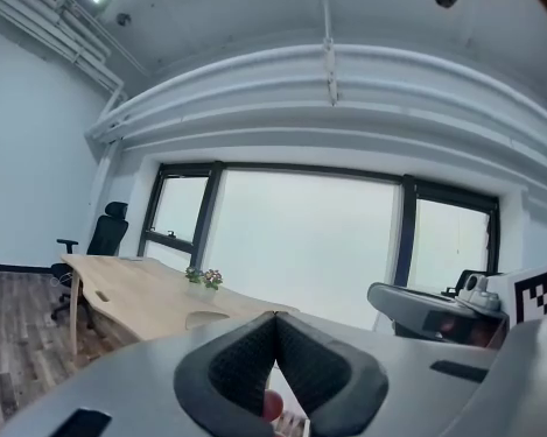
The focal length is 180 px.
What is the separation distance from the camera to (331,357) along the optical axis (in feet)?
0.198

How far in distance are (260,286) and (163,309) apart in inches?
35.38

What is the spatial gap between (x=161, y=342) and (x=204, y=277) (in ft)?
2.868

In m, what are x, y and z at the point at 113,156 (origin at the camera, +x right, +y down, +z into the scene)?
(-2.170, -0.879, 1.851)

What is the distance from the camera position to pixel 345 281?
122.0 centimetres

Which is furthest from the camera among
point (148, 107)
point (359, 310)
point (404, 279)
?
point (148, 107)

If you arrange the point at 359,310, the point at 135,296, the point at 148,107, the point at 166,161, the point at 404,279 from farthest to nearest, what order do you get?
the point at 166,161 > the point at 148,107 > the point at 359,310 > the point at 404,279 > the point at 135,296

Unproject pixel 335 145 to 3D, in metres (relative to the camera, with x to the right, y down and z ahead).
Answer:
(0.410, -0.492, 1.101)

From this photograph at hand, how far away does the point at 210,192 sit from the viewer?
161.0cm

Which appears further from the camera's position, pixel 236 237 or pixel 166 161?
pixel 166 161

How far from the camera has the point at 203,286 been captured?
85.0 centimetres

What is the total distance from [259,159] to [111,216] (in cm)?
169.9

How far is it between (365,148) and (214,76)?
1.045 m

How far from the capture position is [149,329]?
0.437 meters

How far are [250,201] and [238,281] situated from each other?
72.7cm

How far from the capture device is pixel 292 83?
2.956 ft

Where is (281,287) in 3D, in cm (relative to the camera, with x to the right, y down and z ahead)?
(6.7, 55.3, 134.8)

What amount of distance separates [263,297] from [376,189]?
127.3 centimetres

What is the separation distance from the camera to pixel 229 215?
161.9 centimetres

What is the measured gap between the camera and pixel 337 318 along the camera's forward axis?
1.174 metres

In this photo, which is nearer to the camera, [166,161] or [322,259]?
[322,259]

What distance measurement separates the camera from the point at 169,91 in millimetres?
1014

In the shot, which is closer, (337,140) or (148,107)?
(337,140)
